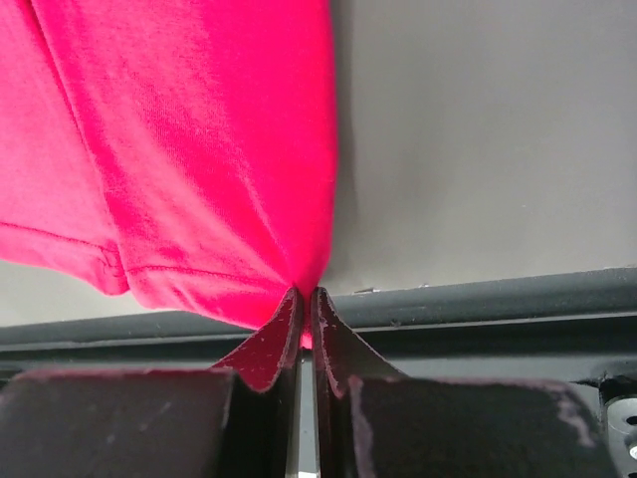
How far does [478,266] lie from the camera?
0.442 ft

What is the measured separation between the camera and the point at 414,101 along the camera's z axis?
0.355 ft

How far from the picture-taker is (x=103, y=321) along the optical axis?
0.244 meters

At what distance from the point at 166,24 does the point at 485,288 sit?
136 millimetres

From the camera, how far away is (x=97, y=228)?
6.91 inches

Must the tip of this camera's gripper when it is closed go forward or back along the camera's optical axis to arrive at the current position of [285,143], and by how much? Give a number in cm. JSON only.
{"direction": "back", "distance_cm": 2.8}

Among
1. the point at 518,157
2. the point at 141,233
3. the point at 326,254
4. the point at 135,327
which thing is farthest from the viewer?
the point at 135,327

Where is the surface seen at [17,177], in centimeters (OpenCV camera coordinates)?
(-13.6, -2.9, 17.4)

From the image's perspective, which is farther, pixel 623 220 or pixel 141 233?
pixel 141 233

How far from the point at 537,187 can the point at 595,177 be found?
0.014 m

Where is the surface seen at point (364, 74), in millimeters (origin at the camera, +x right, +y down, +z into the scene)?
(13, -47, 108)

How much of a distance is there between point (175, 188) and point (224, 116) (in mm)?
38

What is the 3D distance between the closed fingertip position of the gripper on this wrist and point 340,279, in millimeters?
17

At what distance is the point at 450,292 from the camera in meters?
0.149

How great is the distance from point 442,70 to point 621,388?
0.134 m

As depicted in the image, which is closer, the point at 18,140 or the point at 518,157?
the point at 518,157

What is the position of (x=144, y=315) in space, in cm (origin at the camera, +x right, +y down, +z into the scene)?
(-10.1, 4.2, 22.5)

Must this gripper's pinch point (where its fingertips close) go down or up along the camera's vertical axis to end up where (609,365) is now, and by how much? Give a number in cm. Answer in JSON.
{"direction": "down", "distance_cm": 2.5}

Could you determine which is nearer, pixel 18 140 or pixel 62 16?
pixel 62 16

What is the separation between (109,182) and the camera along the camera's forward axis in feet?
0.503

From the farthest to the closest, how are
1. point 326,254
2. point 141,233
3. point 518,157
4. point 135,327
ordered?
point 135,327 → point 141,233 → point 326,254 → point 518,157

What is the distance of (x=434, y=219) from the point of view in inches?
5.08

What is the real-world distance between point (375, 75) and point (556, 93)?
0.046m

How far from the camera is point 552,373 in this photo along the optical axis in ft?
0.490

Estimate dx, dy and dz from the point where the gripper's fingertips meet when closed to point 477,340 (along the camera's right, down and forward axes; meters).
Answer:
(0.069, 0.020, 0.010)

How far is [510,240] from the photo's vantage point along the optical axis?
12.5cm

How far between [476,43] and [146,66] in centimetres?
9.7
